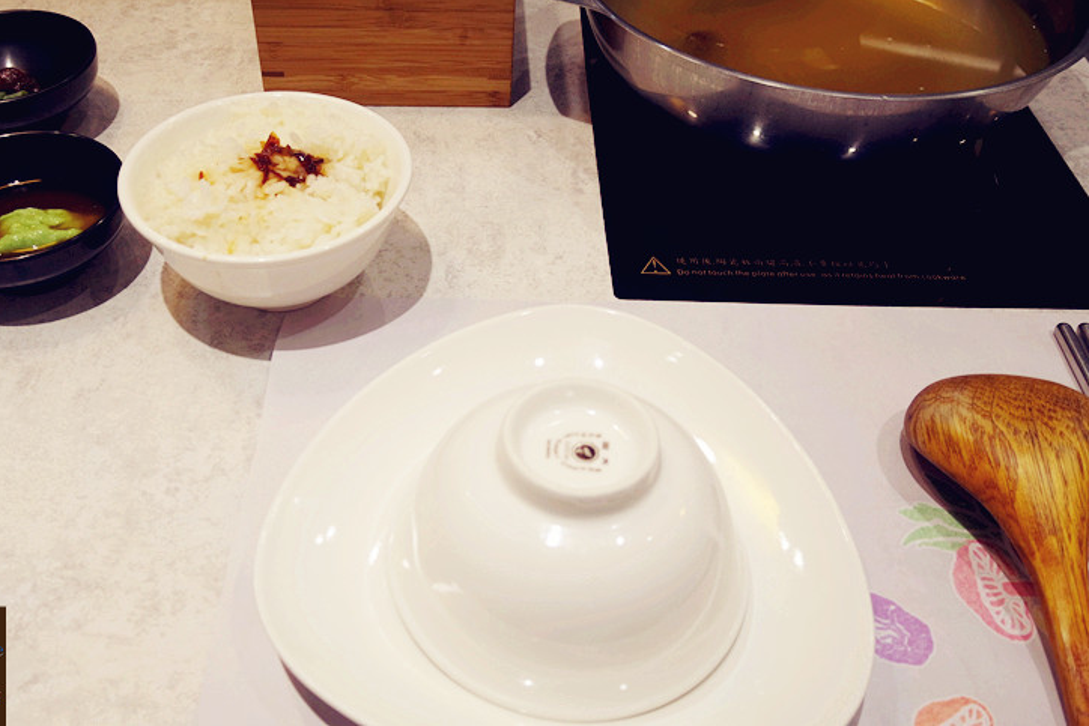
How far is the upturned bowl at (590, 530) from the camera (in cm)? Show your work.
Endpoints: (390, 564), (744, 564)
Physical size ≈ 11.3 cm
Size in the image = 744 − 390 = 354 px
Focal length ≈ 900 px
Distance = focal length × physical size / size in the image = 900 × 11.3 / 354 = 28.7 cm
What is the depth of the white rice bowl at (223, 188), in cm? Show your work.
Endpoints: (117, 186), (410, 186)
Physical size ≈ 13.5 cm
Size in the image = 410 − 117 = 293 px
Distance = focal length × physical size / size in the image = 900 × 13.5 / 293 = 41.5 cm
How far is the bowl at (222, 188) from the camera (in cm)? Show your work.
Endpoints: (117, 186), (409, 186)
Physical size ≈ 13.5 cm
Size in the image = 409 − 117 = 292 px
Distance = focal length × physical size / size in the image = 900 × 13.5 / 292 = 41.6 cm
